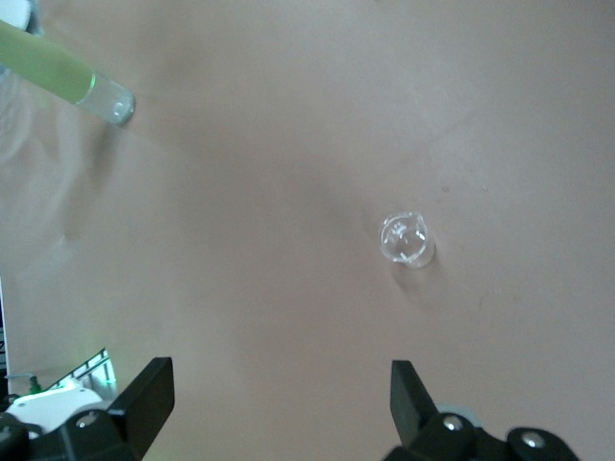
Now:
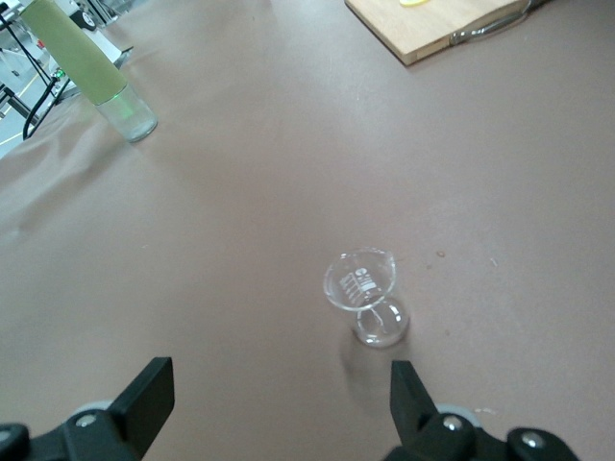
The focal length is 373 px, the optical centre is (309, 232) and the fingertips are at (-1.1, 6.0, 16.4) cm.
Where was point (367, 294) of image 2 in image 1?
[402, 237]
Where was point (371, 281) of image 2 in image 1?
[403, 226]
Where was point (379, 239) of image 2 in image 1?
[392, 187]
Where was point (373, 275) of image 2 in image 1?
[401, 219]
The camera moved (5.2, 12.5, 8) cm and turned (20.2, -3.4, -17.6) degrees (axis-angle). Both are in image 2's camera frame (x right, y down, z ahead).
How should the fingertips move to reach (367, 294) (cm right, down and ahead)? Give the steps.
Same point in image 1: (402, 237)
Lens distortion: small
Without the rotation = (402, 237) rotated by (-20.2, 3.4, 17.6) degrees = (407, 410)
Parallax in y = 410 − 294 = 116 px
Pixels from centre = 410 − 232 = 178 px
Depth = (focal length × move down − pixels from centre × move ahead) / parallax = (373 × 12.5 − 178 × 8) / 116 = (4662.5 − 1424) / 116 = 3238.5 / 116 = 27.9 cm
Right of the camera = (x − centre x) × depth / focal length = (367 − 309) × 27.9 / 373 = 4.3 cm
Down from the camera = (y − centre y) × depth / focal length = (294 − 232) × 27.9 / 373 = 4.6 cm
Offset = (right, down, depth) − fingertips = (4.3, 4.6, 27.9) − (-1.1, 6.0, 16.4) = (5.4, -1.4, 11.5) cm
Between the fingers? no
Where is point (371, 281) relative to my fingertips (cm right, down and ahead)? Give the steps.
Same point in image 1: (403, 226)
Lens distortion: small
Without the rotation = (403, 226) rotated by (-20.2, 3.4, 17.6) degrees = (410, 398)
Parallax in y = 398 − 281 = 117 px
Pixels from centre = 398 − 232 = 166 px
Depth = (focal length × move down − pixels from centre × move ahead) / parallax = (373 × 12.5 − 166 × 8) / 117 = (4662.5 − 1328) / 117 = 3334.5 / 117 = 28.5 cm
Right of the camera = (x − centre x) × depth / focal length = (371 − 309) × 28.5 / 373 = 4.7 cm
Down from the camera = (y − centre y) × depth / focal length = (281 − 232) × 28.5 / 373 = 3.7 cm
Offset = (right, down, depth) − fingertips = (4.7, 3.7, 28.5) − (-1.1, 6.0, 16.4) = (5.8, -2.3, 12.1) cm
Between the fingers? no
